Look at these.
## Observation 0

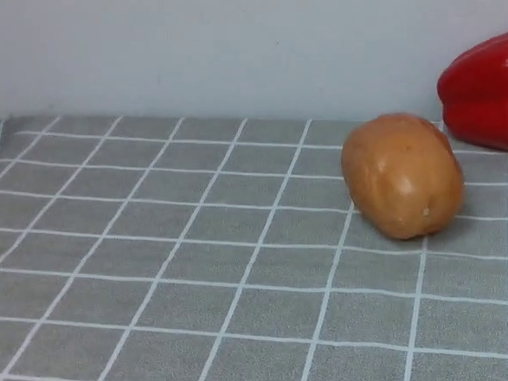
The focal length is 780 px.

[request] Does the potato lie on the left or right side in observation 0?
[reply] right
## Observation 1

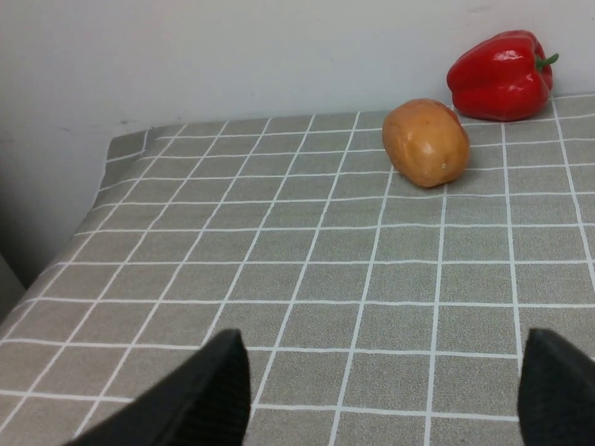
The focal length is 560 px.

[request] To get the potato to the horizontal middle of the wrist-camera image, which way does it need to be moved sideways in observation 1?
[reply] left
